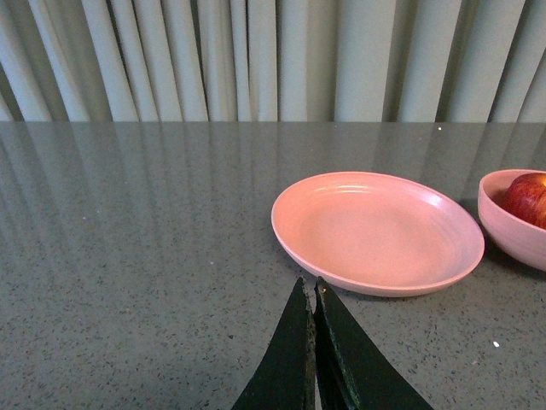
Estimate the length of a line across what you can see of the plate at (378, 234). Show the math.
Actual span ~ 18.6 cm
Edge pixels: (272, 208), (480, 260)
Apparent span = sqrt((480 - 272)**2 + (260 - 208)**2) = 214 px
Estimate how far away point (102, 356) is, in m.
0.229
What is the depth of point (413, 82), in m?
0.655
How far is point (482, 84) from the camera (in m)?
0.643
